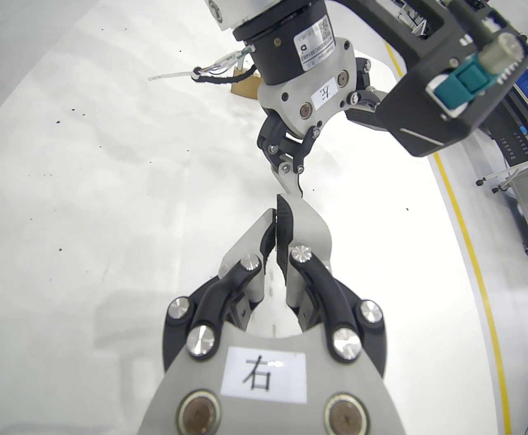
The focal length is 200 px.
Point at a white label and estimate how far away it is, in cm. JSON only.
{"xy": [253, 373], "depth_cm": 5.0}
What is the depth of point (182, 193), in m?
0.190
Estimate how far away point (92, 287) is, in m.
0.138
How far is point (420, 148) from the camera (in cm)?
9.7
